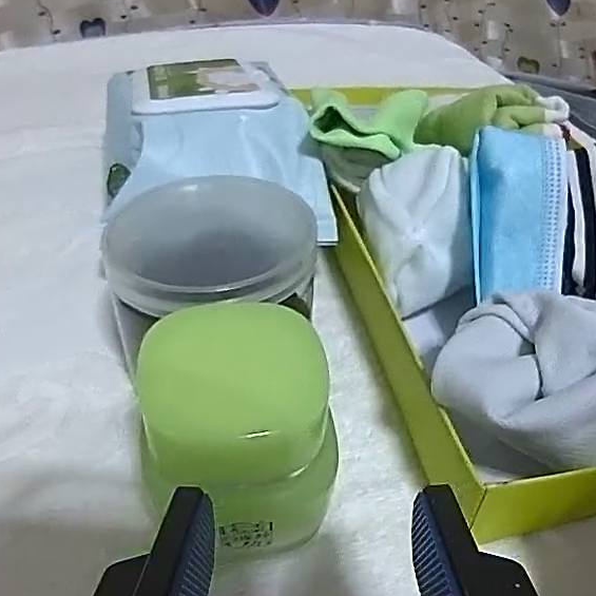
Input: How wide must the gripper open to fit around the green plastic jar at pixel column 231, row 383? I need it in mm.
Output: 45
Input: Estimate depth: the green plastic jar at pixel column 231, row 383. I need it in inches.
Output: 6.1
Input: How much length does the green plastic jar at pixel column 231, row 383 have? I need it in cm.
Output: 6.8
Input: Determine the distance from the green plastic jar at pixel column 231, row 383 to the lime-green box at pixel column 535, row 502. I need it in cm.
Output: 9.2
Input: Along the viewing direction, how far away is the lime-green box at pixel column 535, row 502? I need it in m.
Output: 0.173
